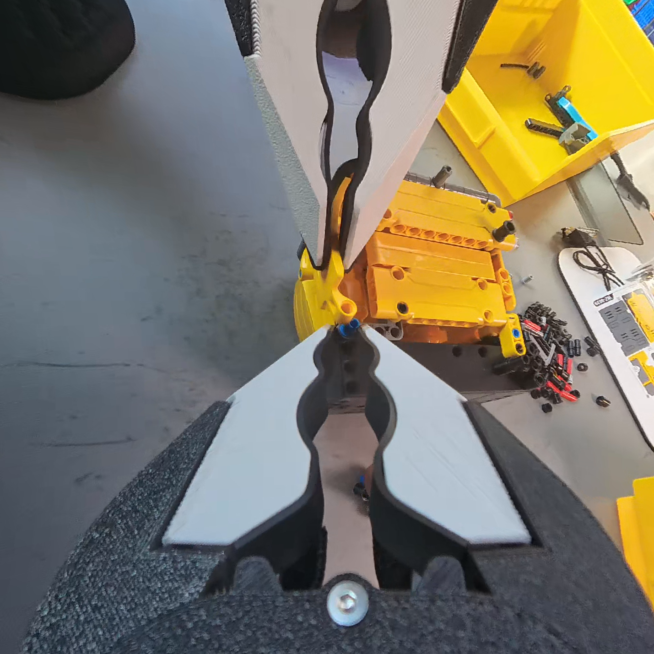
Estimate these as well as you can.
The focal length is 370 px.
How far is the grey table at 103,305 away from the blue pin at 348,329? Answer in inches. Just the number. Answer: 5.3
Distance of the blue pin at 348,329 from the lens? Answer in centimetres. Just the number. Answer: 14.3
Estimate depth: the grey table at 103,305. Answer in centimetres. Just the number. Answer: 19.8
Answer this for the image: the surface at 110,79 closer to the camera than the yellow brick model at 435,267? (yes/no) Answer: no
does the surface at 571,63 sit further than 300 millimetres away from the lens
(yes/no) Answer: yes
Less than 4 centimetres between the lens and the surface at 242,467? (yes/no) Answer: no
